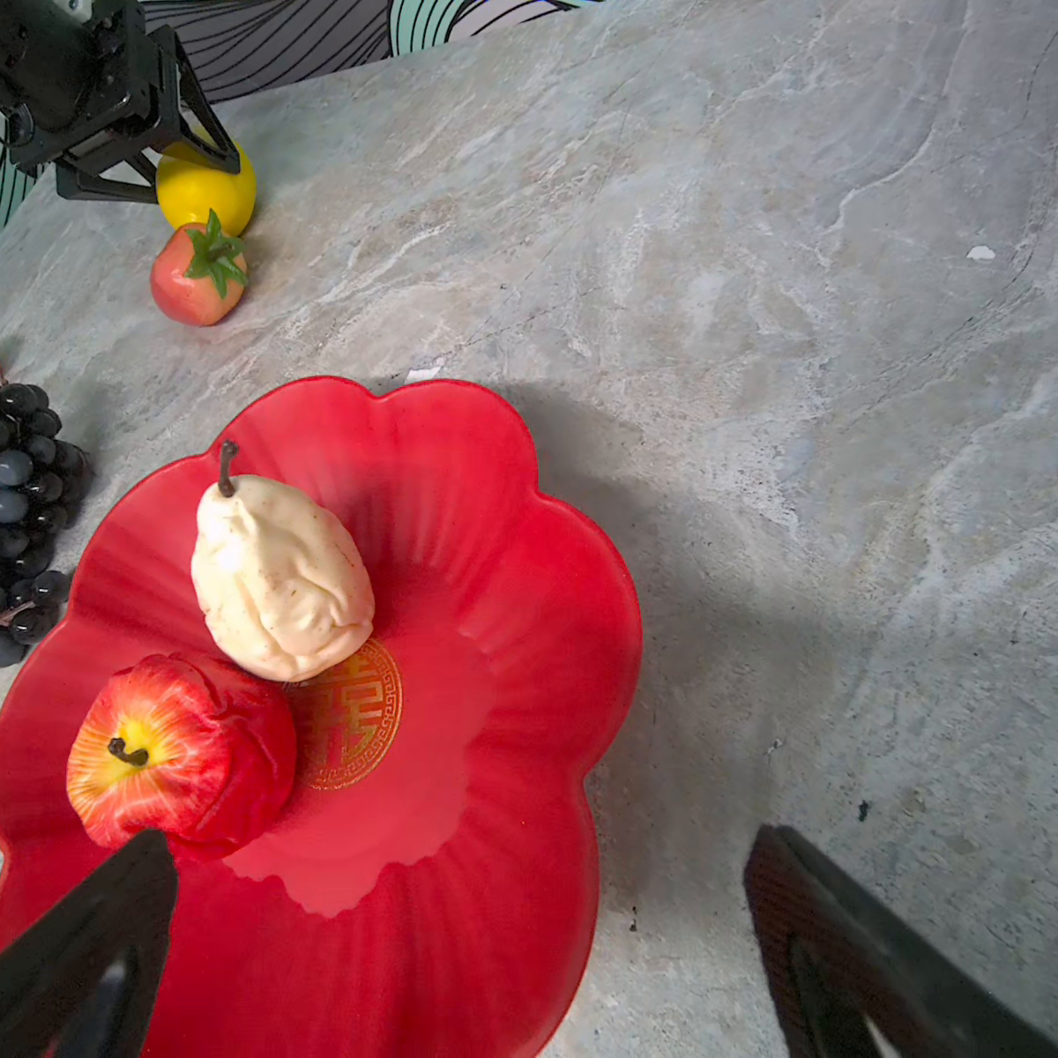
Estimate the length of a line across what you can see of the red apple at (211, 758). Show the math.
Real size ≈ 7.4 cm
Edge pixels: (74, 742), (294, 769)
Apparent size = sqrt((294 - 74)^2 + (769 - 742)^2) = 222 px
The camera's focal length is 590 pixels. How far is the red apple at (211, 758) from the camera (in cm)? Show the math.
Depth = focal length * real size / apparent size = 590 * 7.4 / 222 = 19.7 cm
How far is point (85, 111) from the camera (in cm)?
33.7
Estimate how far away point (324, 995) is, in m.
0.187
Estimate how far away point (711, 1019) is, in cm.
17.0
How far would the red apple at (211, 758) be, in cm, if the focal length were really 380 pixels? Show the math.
Depth = focal length * real size / apparent size = 380 * 7.4 / 222 = 12.7 cm
